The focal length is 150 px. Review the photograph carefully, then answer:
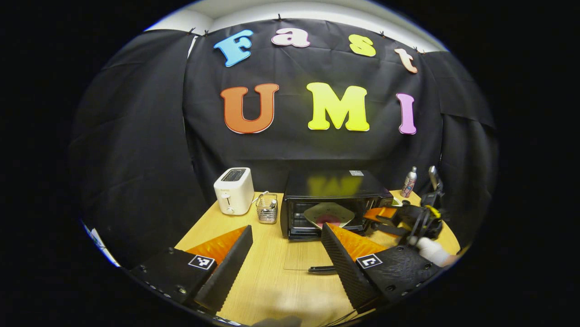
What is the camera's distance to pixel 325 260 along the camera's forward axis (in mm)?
319

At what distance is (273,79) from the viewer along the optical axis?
64.0 cm

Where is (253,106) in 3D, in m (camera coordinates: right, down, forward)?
(-0.186, -0.334, 0.675)

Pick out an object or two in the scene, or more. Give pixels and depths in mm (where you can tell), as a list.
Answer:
- wooden table (271, 277)
- wire basket (267, 209)
- glass door (307, 259)
- plate (328, 214): 453 mm

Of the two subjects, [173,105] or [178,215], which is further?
[178,215]

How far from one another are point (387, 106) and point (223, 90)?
0.920 m

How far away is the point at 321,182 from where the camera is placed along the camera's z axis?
435mm

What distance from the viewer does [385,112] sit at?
25.56 inches

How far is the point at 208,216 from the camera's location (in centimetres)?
48.9

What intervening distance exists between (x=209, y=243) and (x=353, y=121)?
2.594ft

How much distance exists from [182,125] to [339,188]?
815 millimetres

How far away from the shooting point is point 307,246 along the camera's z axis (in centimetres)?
38.2

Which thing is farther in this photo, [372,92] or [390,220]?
[372,92]

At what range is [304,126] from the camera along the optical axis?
70.1 centimetres

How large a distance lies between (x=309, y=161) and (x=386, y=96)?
0.650 m

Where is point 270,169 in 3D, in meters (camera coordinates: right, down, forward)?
(-0.103, 0.037, 0.748)

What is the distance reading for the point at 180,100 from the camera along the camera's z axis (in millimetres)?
559

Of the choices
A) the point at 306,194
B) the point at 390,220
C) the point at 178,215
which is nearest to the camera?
the point at 390,220
